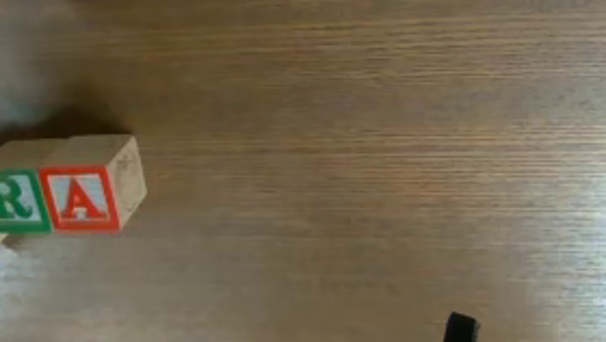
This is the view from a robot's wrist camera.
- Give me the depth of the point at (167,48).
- 28.8 centimeters
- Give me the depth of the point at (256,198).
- 31.3 centimeters
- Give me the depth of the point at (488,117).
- 28.0 centimeters
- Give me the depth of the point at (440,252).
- 31.1 centimeters
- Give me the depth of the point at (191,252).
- 33.2 centimeters
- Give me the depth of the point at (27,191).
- 29.4 centimeters
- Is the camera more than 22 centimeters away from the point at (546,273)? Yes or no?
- Yes
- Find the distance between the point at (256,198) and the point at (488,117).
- 10.6 centimeters
